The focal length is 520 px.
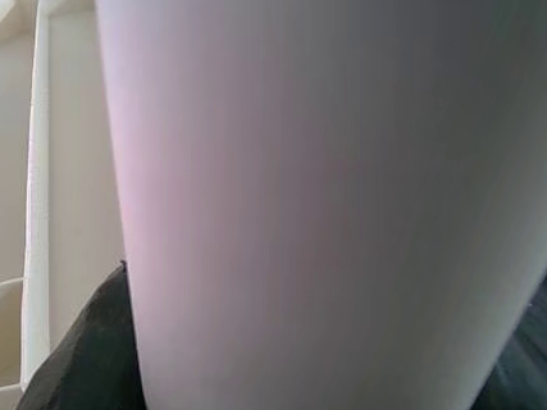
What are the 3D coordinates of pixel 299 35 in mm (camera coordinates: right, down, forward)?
(2, -14, 43)

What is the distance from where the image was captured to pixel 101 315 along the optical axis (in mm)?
64

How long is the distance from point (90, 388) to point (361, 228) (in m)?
0.035

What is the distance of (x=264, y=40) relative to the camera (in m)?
0.044

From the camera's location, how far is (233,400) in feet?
0.170

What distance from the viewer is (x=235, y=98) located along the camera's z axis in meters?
0.046

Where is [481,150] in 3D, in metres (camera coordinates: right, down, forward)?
(0.018, -0.005, 0.048)

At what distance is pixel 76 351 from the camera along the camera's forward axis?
2.37 inches

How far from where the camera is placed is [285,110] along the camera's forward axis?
46 millimetres

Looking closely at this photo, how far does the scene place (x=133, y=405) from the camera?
0.191ft

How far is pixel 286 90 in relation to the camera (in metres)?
0.045

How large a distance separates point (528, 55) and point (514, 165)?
0.010 metres

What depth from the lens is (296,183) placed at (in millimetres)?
49

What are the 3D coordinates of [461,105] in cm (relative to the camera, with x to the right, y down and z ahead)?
(1.6, -0.8, 4.5)
